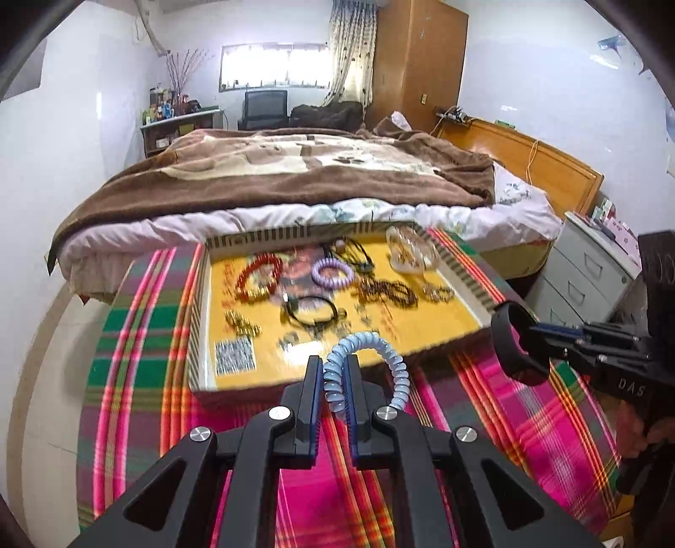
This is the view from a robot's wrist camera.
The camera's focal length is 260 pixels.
Question: I want the depth gap: how far behind the surface at column 332, row 213 is the surface at column 225, row 152? I need it in cm. Format: JSON
Answer: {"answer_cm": 32.8}

Question: Range to the surface at column 330, row 423? I need it in cm. Format: JSON
Answer: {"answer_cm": 19.2}

Question: Estimate the distance that separates the surface at column 243, row 211 and the surface at column 330, row 423. I need it in cm. Format: JSON
Answer: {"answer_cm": 50.7}

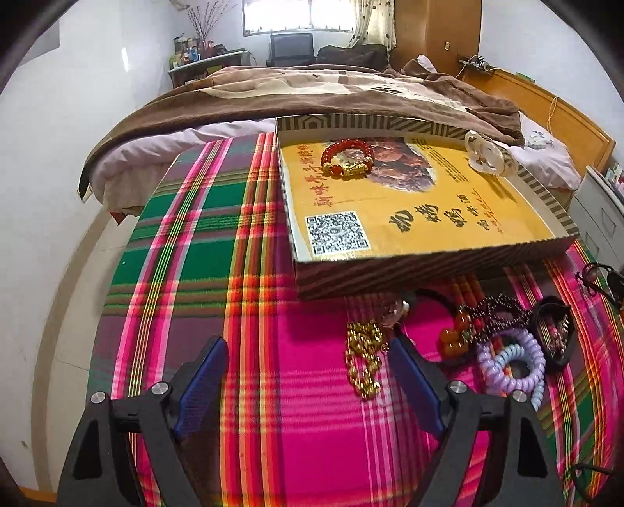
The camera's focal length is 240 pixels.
Question: I want the depth gap: how far behind the surface at column 309, row 463 is the surface at column 128, row 366? I need it in cm. Format: JSON
Answer: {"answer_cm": 2.3}

Question: Range to the surface at column 467, row 172? I need it in cm. Format: JSON
Answer: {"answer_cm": 23.1}

Question: Estimate the distance that separates the surface at column 393, row 171 and the surface at column 163, row 222. I need it in cm. Format: JSON
Answer: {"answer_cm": 22.5}

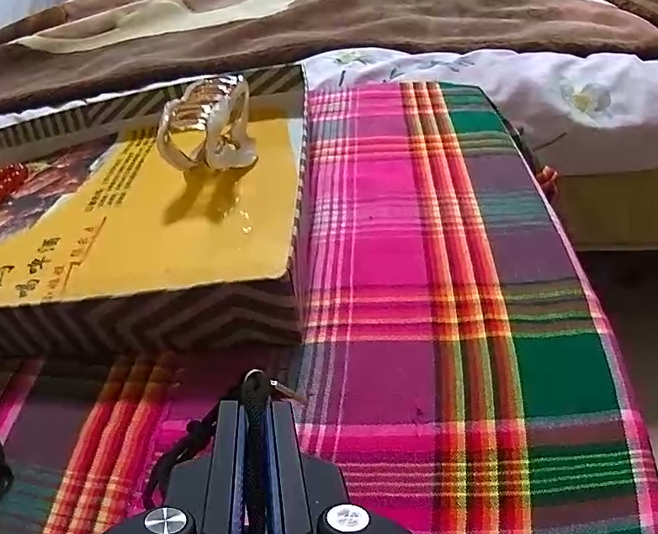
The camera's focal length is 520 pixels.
Question: Range to the surface at column 16, row 351? I need it in cm. Format: JSON
Answer: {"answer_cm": 20.2}

Question: Estimate the distance that separates the surface at column 234, row 23 and the surface at column 588, row 64. I need it in cm. Format: JSON
Answer: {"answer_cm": 56.1}

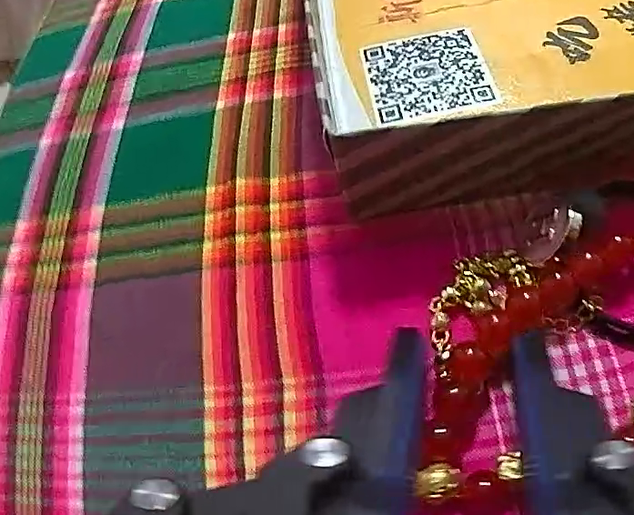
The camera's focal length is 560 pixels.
Question: Range to the surface at column 546, row 506? I need it in cm. Format: JSON
Answer: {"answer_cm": 7.0}

Question: Estimate the distance that separates the surface at column 479, row 8 and the surface at column 114, row 267. I need it in cm. Format: JSON
Answer: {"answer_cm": 15.2}

